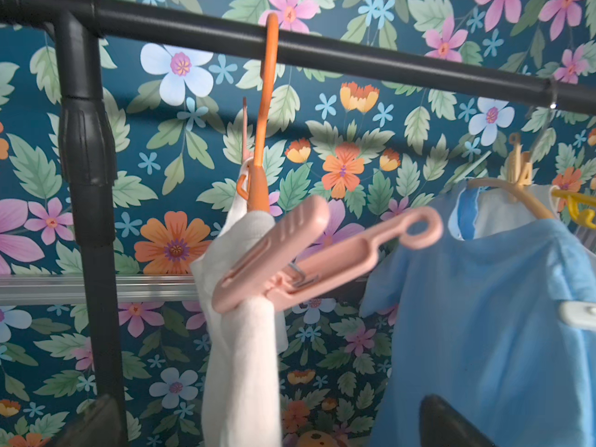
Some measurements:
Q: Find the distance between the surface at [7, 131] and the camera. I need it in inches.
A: 13.5
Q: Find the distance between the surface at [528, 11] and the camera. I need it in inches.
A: 19.4
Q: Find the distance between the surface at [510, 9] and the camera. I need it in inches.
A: 19.0
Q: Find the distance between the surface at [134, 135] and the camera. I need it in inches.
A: 15.1
